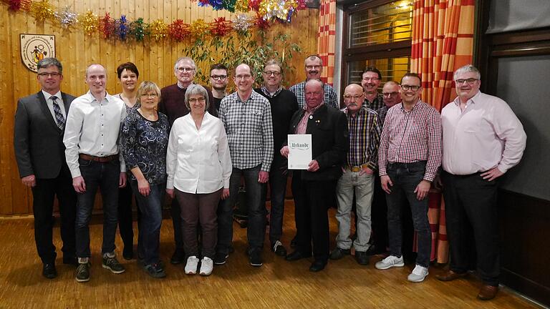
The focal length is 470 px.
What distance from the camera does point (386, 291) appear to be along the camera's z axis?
3.40 metres

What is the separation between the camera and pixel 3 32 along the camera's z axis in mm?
4898

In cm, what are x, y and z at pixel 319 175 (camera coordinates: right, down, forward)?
(34, 16, 364)

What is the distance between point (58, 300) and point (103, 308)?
35 cm

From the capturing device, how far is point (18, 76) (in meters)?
5.02

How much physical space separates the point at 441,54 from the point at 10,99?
432 centimetres

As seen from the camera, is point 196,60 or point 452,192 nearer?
point 452,192

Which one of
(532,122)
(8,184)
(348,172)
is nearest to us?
(532,122)

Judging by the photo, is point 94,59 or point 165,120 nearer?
point 165,120

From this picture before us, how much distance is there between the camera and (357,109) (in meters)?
3.76

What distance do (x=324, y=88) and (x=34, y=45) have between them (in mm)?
3131

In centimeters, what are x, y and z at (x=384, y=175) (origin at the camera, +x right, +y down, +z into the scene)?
(85, 16, 366)

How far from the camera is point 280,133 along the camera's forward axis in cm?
396

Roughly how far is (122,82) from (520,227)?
319 centimetres

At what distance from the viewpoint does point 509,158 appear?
3184 millimetres

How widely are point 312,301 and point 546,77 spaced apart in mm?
2168

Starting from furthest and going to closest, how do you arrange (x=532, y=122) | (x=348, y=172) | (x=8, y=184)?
(x=8, y=184)
(x=348, y=172)
(x=532, y=122)

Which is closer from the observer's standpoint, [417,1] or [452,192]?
[452,192]

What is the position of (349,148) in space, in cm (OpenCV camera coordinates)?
(60, -5, 381)

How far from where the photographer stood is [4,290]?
10.9 feet

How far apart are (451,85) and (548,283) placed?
5.13 ft

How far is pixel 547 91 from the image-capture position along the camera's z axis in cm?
314

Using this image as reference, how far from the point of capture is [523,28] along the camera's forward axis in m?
3.25
